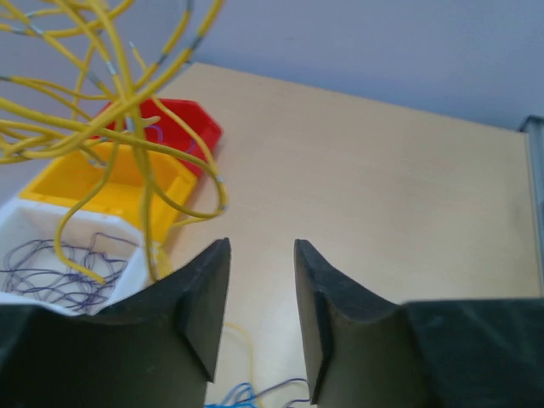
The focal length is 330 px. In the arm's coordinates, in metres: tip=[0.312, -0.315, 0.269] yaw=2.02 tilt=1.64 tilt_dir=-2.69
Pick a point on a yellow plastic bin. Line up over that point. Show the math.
Yellow plastic bin: at (66, 180)
Going straight down, the gripper lands at: (274, 396)
Error right in the image ≈ -0.287 m
Error up in the image ≈ 0.254 m
Image right, in the arm's axes = (cos(yaw), sin(yaw)) = (cos(2.02), sin(2.02)) = (-0.434, 0.901)
Image up, in the arm's axes = (-sin(yaw), cos(yaw)) = (-0.901, -0.434)
Move = error right × image right + error up × image up = -0.287 × (-0.434, 0.901) + 0.254 × (-0.901, -0.434) = (-0.104, -0.369) m
New position = tip + move = (0.312, -0.315) + (-0.104, -0.369) = (0.208, -0.684) m
Length of the move = √((-0.104)² + (-0.369)²) = 0.383 m
Lined up before the move (within 0.02 m)? 0.383 ≥ 0.02, so no
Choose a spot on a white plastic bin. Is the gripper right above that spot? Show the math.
White plastic bin: at (27, 221)
Going straight down, the gripper lands at: (274, 396)
Error right in the image ≈ -0.302 m
Error up in the image ≈ 0.177 m
Image right, in the arm's axes = (cos(yaw), sin(yaw)) = (cos(2.02), sin(2.02)) = (-0.434, 0.901)
Image up, in the arm's axes = (-sin(yaw), cos(yaw)) = (-0.901, -0.434)
Move = error right × image right + error up × image up = -0.302 × (-0.434, 0.901) + 0.177 × (-0.901, -0.434) = (-0.028, -0.349) m
New position = tip + move = (0.312, -0.315) + (-0.028, -0.349) = (0.284, -0.664) m
Length of the move = √((-0.028)² + (-0.349)²) = 0.350 m
Lined up (within 0.02 m)? 0.350 ≥ 0.02, so no
